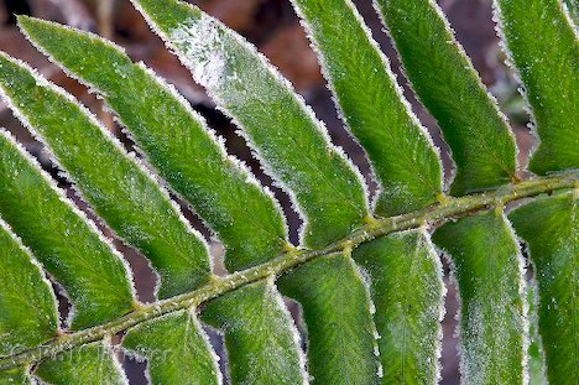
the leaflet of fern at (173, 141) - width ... 1.0 cm
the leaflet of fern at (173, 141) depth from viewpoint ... 18.9 cm
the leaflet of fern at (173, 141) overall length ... 5.3 cm
